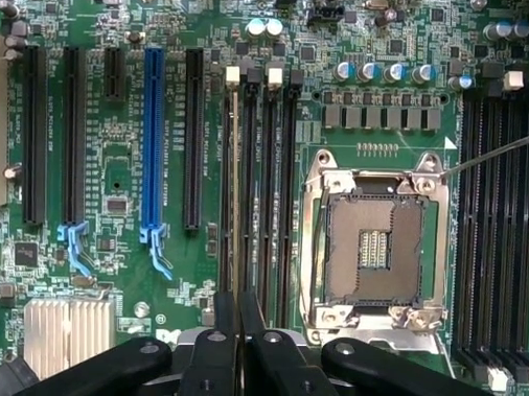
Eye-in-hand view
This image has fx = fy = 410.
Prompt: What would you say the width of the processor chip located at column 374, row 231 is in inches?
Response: 1.9 in

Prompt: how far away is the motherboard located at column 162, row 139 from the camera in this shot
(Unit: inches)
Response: 8.4 in

